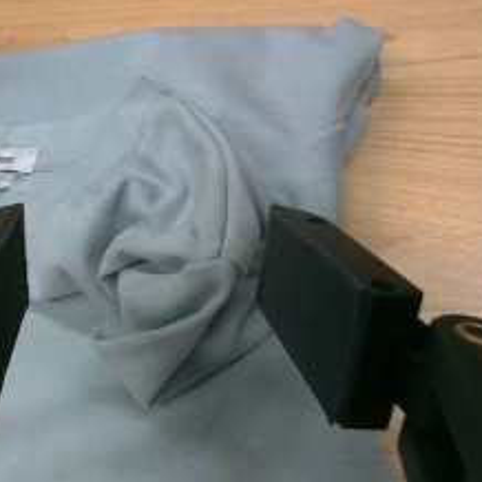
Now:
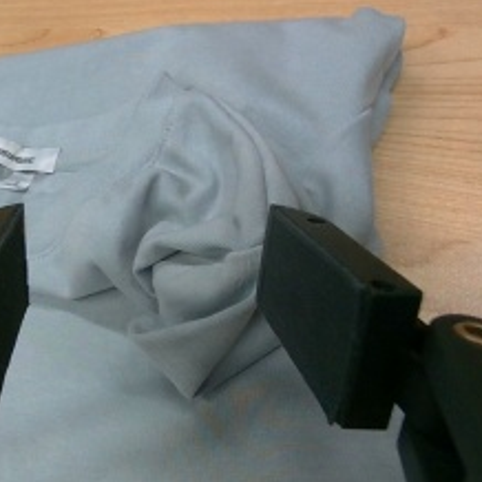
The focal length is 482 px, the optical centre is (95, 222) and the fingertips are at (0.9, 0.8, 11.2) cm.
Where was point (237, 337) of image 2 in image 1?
[191, 349]
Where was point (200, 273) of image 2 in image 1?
[160, 282]
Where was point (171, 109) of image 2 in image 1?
[146, 114]
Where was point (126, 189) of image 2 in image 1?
[98, 193]
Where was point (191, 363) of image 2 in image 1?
[147, 373]
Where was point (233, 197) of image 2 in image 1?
[195, 208]
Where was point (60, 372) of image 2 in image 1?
[27, 374]
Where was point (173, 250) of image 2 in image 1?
[137, 258]
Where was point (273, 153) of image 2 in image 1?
[239, 164]
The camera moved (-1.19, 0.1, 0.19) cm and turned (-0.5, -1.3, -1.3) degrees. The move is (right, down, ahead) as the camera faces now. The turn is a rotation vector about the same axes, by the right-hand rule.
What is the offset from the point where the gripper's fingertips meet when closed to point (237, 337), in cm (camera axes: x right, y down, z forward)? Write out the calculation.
Match in image 1: (191, 349)
Lens distortion: small
With the camera's turn undone = (191, 349) rotated by (0.5, 1.3, 1.3) degrees = (199, 347)
Shift in x = 199 - 237 = -38 px
Pixels from centre = 199 - 95 = 104 px
Depth = (focal length * move right - pixels from centre * move ahead) / shift = (482 * (-1.19) - 104 * 0.19) / (-38) = (-573.58 - 19.76) / (-38) = -593.34 / (-38) = 15.6 cm
Right of the camera = (x - centre x) * depth / focal length = (237 - 95) * 15.6 / 482 = 4.6 cm
Down from the camera = (y - centre y) * depth / focal length = (337 - 222) * 15.6 / 482 = 3.7 cm
Offset = (right, down, depth) - fingertips = (4.6, 3.7, 15.6) - (0.9, 0.8, 11.2) = (3.7, 2.9, 4.4) cm
Between the fingers? no
